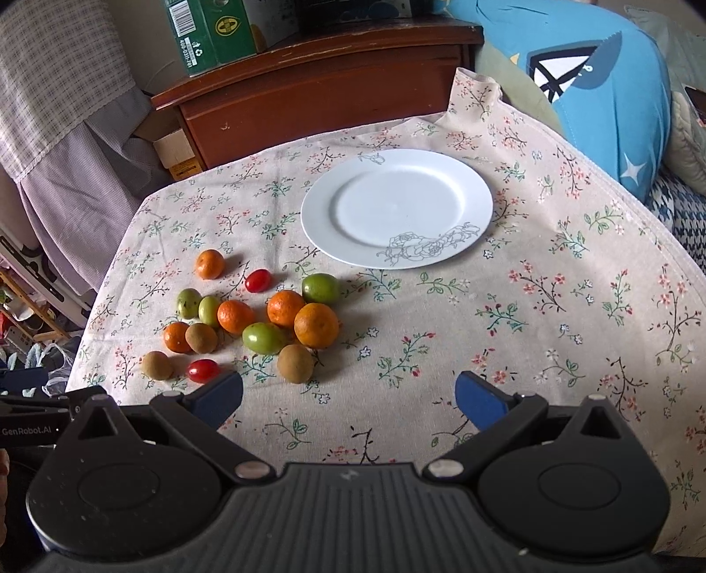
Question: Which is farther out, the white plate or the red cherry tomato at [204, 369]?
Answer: The white plate.

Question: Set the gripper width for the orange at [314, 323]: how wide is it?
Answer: 1.3 in.

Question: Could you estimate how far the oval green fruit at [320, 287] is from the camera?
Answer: 10.6 in.

